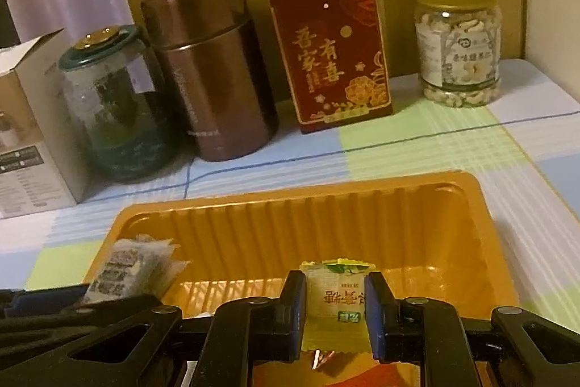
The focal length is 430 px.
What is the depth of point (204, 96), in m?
0.415
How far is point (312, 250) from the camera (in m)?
0.301
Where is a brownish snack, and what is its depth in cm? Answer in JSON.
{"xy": [328, 26], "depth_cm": 39.8}
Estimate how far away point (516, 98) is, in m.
0.465
